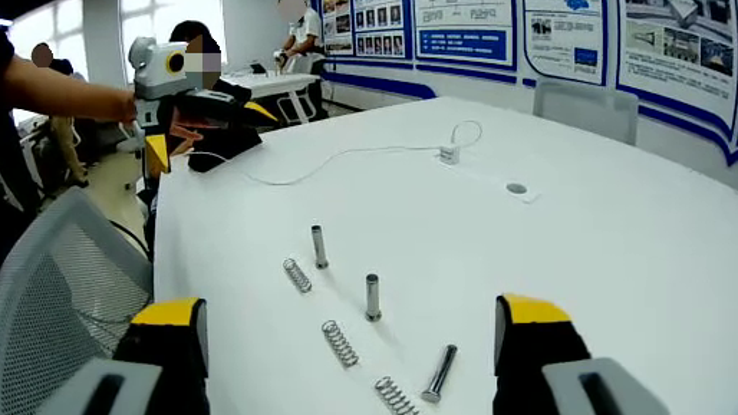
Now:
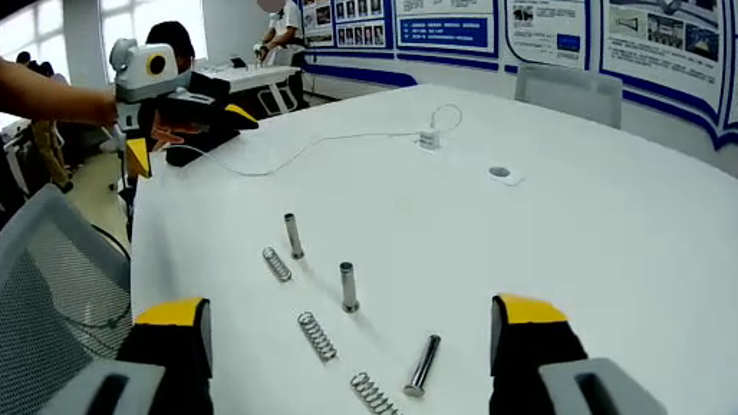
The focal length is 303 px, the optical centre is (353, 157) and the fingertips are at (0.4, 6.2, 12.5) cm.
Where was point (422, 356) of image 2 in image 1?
[440, 365]
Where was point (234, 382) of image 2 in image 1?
[252, 385]
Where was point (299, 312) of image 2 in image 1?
[323, 320]
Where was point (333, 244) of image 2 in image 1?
[356, 255]
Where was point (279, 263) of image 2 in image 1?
[299, 274]
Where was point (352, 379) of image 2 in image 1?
[376, 383]
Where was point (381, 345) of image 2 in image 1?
[401, 352]
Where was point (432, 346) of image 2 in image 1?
[449, 355]
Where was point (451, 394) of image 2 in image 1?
[465, 399]
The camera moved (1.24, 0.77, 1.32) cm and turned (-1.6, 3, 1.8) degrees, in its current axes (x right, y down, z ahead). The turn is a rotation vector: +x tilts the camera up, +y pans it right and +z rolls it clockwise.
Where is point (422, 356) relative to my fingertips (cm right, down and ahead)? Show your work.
Match in image 1: (440, 365)
Lens distortion: too large to triangulate
Estimated depth ≈ 20.5 cm
Right of the camera ≈ 5.7 cm
Down from the camera ≈ 16.4 cm
From the fingertips = (right, down, depth) - fingertips = (5.7, 16.4, 20.5) - (0.4, 6.2, 12.5) = (5.3, 10.2, 8.0) cm
Between the fingers? no
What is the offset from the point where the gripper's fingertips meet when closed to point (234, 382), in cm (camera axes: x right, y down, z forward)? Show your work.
Match in image 1: (252, 385)
Lens distortion: too large to triangulate
Estimated depth ≈ 18.9 cm
Right of the camera ≈ -10.0 cm
Down from the camera ≈ 19.0 cm
From the fingertips = (right, down, depth) - fingertips = (-10.0, 19.0, 18.9) - (0.4, 6.2, 12.5) = (-10.4, 12.8, 6.4) cm
Between the fingers? no
